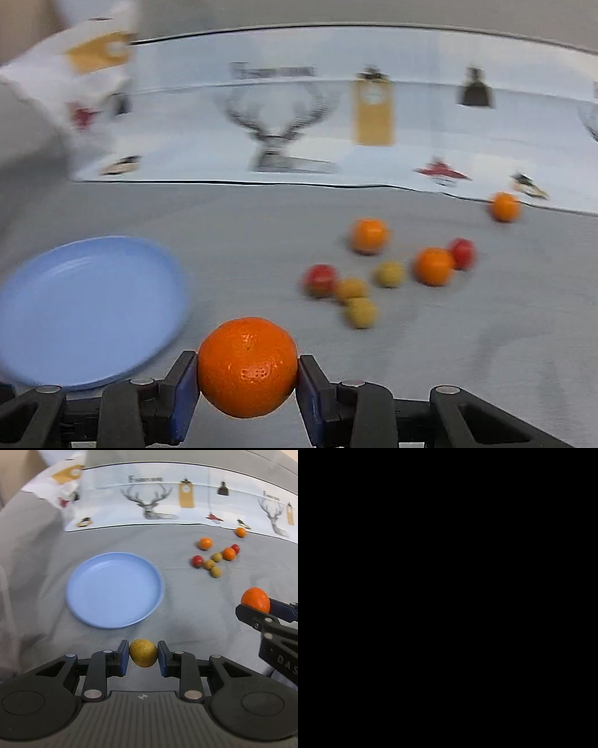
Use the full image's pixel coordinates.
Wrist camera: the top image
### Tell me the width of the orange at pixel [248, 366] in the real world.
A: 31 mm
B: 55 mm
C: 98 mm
A

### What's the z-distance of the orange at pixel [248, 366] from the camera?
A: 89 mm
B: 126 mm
B

